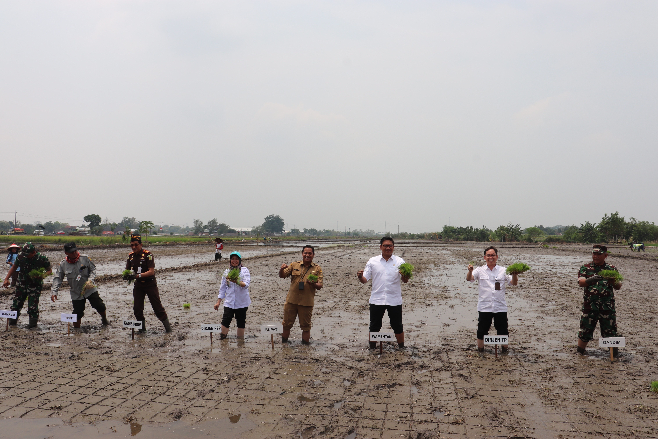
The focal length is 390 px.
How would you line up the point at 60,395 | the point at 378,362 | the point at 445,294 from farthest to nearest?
the point at 445,294, the point at 378,362, the point at 60,395

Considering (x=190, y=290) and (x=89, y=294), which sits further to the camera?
(x=190, y=290)

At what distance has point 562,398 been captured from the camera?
4984 mm

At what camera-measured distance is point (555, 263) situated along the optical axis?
88.4ft

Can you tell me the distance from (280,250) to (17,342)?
1366 inches

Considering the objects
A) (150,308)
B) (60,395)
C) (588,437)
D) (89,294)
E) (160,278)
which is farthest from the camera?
(160,278)

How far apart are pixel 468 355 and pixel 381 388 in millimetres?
2200

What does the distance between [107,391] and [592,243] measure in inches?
3045

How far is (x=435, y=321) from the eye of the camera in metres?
9.48

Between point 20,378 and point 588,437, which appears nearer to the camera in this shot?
point 588,437

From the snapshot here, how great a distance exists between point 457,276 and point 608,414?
49.7ft

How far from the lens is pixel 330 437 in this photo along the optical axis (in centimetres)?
410

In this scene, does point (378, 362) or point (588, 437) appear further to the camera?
point (378, 362)

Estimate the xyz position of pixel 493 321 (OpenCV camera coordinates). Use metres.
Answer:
(3.45, 2.13, 8.16)

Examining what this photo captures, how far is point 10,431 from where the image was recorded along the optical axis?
4207 millimetres

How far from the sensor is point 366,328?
884cm

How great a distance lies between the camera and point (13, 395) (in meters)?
5.11

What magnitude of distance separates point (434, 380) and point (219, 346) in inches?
154

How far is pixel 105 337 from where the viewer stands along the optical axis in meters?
7.88

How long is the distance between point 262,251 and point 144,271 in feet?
108

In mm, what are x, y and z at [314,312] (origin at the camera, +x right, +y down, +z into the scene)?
(-400, 2515, 10508)

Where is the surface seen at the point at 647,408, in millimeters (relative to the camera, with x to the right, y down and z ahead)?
(3811, 2256, 4668)

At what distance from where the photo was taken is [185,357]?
663 centimetres
